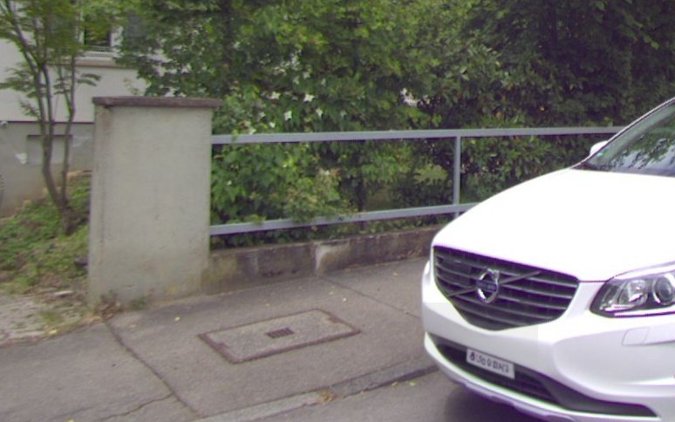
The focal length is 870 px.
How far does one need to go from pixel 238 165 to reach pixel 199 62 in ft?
2.79

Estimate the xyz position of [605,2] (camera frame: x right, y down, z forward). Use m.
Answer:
(2.75, -2.05, 8.47)

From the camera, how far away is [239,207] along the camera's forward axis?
6.90 metres

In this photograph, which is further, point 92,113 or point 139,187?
point 92,113

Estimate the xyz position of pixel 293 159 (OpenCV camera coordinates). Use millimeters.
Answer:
(-318, -374, 6666)

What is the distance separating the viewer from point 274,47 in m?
7.28

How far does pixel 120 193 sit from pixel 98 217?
0.79 ft

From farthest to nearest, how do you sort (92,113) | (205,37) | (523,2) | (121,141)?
(92,113) → (523,2) → (205,37) → (121,141)

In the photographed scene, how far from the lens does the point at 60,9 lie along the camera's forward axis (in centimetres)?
1056

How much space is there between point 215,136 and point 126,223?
85 cm

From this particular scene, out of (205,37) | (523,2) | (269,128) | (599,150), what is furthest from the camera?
(523,2)

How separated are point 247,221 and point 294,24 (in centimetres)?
159

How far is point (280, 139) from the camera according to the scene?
22.1 ft

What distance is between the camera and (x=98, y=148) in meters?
6.04

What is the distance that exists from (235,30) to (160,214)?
1845mm

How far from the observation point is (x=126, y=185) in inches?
236

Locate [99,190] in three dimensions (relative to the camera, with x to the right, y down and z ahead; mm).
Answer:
(-1527, -149, 6059)

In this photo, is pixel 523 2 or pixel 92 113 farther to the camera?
pixel 92 113

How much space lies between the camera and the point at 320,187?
687 centimetres

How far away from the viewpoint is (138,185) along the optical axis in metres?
6.05

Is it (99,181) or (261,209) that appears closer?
(99,181)

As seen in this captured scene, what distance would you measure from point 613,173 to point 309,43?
3.80 metres

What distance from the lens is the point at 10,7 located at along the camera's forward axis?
1070 cm
